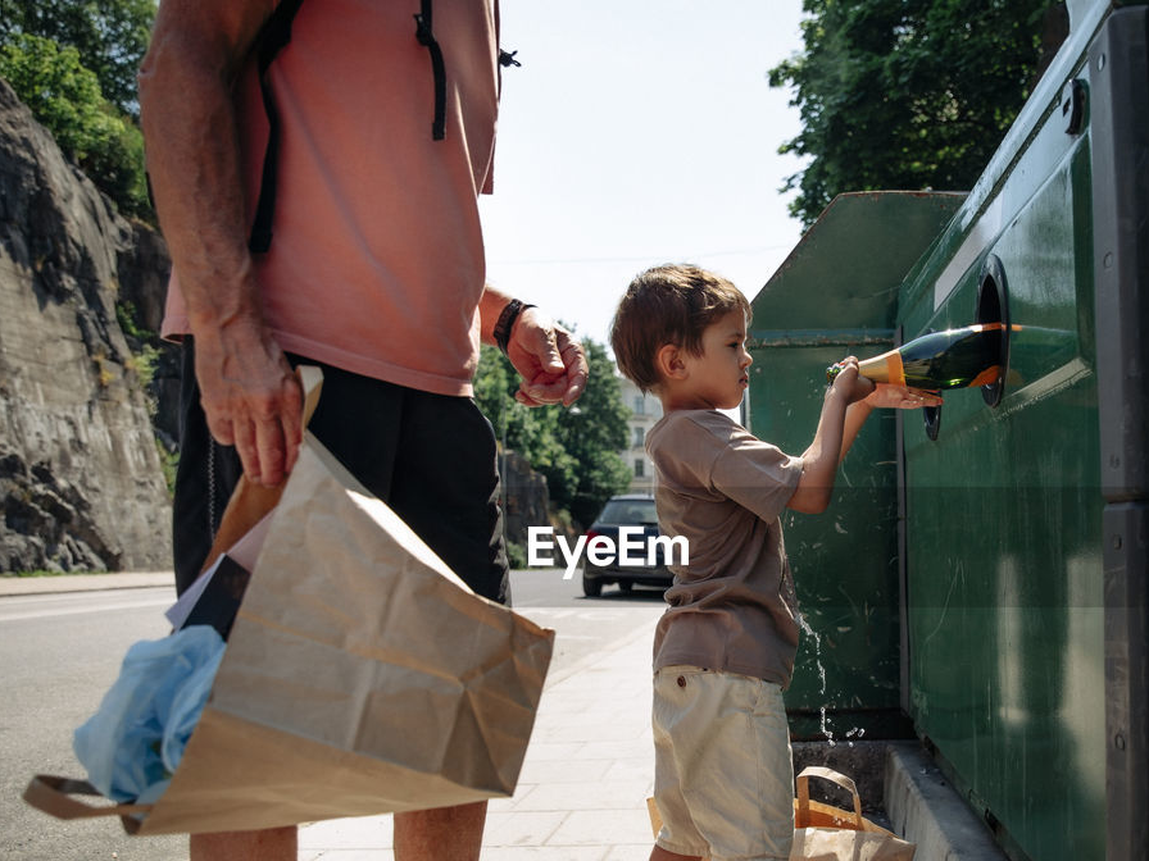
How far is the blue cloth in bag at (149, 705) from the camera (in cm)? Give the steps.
Endpoints: (200, 626), (109, 799)
True size: about 21.4 cm
Size in pixels = sqrt((200 - 109)^2 + (799 - 626)^2) = 195 px
Focal length: about 1110 px
Depth = focal length * true size / size in pixels = 1110 * 21.4 / 195 = 121.8 cm
